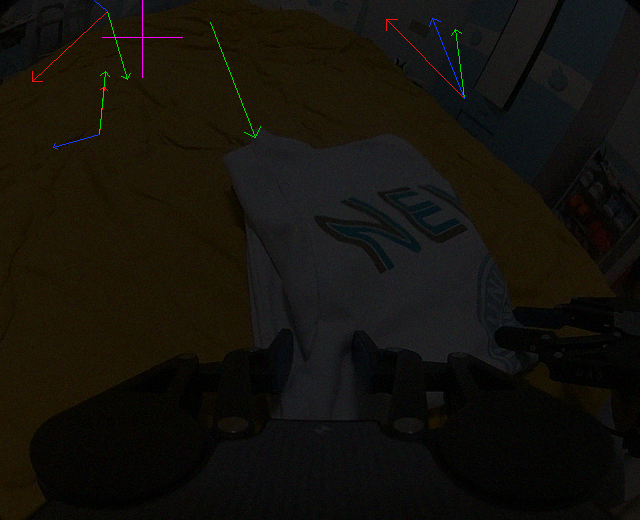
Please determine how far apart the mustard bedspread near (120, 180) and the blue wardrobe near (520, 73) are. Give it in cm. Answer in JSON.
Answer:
{"estimate_cm": 196.0}
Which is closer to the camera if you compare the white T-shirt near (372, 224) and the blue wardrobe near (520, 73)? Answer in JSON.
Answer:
{"estimate": "white T-shirt"}
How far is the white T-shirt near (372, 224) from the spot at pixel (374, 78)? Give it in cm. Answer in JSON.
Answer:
{"estimate_cm": 90.6}
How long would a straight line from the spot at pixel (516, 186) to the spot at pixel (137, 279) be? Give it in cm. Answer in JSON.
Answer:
{"estimate_cm": 72.5}
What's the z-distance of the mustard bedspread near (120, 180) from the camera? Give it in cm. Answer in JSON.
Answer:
{"estimate_cm": 22.9}
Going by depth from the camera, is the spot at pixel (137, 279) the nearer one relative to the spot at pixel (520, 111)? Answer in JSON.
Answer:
{"estimate": true}
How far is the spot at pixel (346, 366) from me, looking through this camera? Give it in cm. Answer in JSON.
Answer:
{"estimate_cm": 14.0}
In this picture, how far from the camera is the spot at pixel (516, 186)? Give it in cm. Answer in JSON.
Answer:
{"estimate_cm": 56.9}
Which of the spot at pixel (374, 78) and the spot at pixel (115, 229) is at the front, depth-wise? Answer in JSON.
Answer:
{"estimate": "spot at pixel (115, 229)"}
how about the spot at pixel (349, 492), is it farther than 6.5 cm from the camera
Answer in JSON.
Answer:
{"estimate": false}
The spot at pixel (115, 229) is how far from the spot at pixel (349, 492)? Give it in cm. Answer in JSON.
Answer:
{"estimate_cm": 22.6}
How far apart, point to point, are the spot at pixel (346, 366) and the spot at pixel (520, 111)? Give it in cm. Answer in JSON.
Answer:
{"estimate_cm": 184.5}
